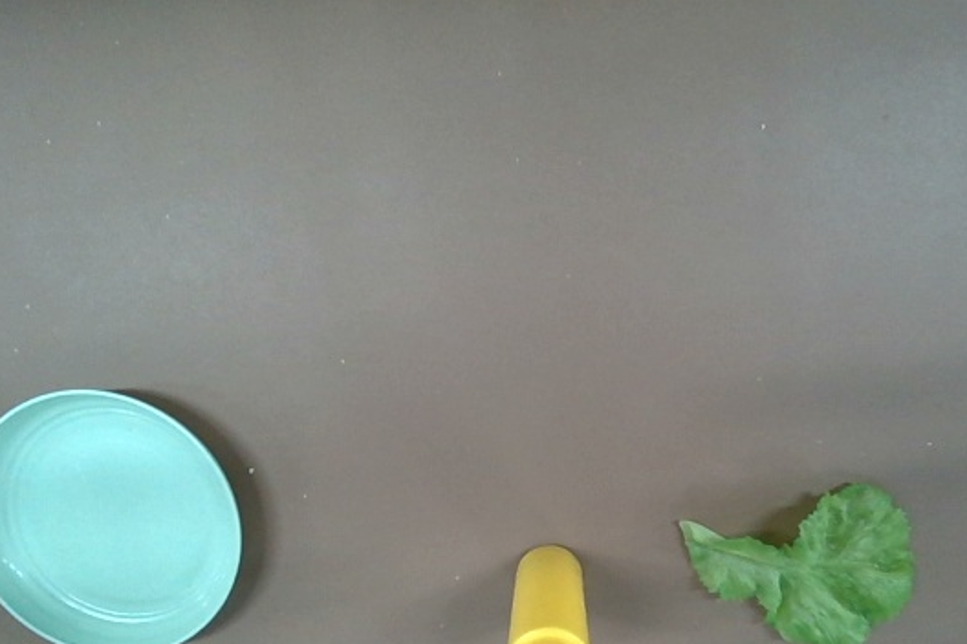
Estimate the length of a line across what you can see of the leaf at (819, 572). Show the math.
Actual span ≈ 14.1 cm
Endpoints: (716, 596), (911, 552)
Apparent span = √((911 - 716)² + (596 - 552)²) = 200 px
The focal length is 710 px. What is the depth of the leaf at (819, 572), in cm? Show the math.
Distance = focal length × actual span / apparent span = 710 × 14.1 / 200 = 50.1 cm
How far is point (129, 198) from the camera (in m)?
0.47
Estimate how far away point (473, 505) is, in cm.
50.9
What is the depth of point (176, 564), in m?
0.52
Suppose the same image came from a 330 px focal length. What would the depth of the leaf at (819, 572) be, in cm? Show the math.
Distance = focal length × actual span / apparent span = 330 × 14.1 / 200 = 23.3 cm
